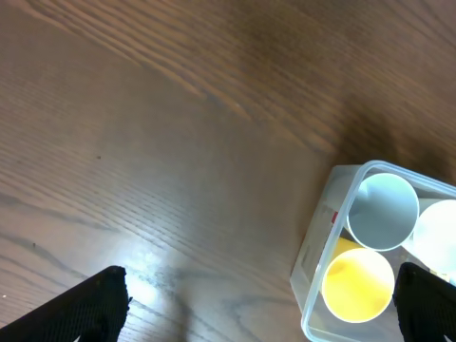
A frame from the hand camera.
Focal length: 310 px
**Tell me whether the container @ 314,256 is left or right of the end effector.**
Right.

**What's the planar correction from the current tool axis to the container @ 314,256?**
Right by 0.061 metres, then down by 0.146 metres.

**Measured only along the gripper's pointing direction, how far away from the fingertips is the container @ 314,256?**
0.175 metres.

